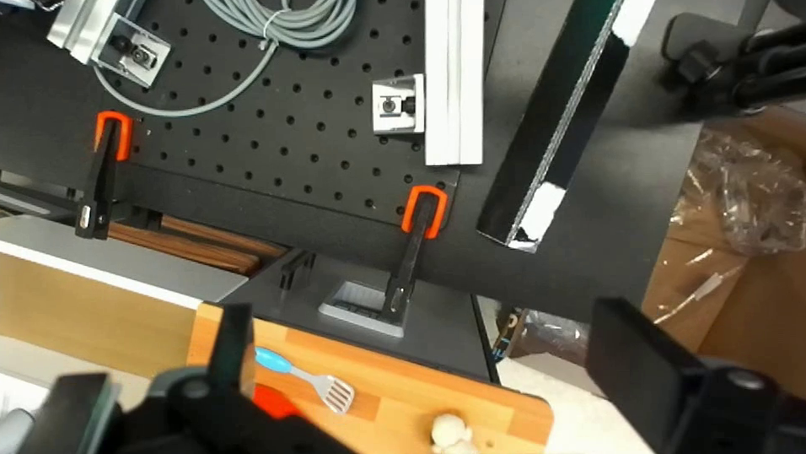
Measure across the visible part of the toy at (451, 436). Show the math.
True size ≈ 4.2 cm
Edges: (430, 435), (472, 437)
Size in pixels = √((472 - 430)² + (437 - 435)²) = 42 px
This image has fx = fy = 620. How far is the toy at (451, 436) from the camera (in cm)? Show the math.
Distance = focal length · true size / size in pixels = 620 · 4.2 / 42 = 62.0 cm
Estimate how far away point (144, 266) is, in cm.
84.1
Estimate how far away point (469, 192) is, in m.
0.488
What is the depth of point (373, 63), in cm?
47.6
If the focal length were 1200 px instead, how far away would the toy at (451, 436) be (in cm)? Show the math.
Distance = focal length · true size / size in pixels = 1200 · 4.2 / 42 = 120.0 cm
